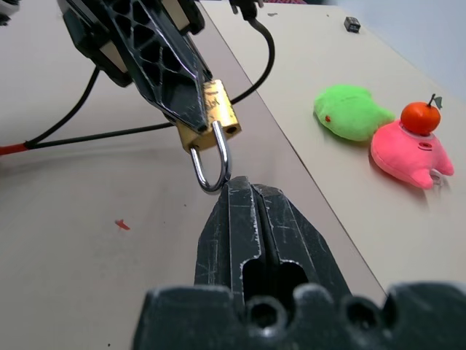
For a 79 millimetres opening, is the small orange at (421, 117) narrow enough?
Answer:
Yes
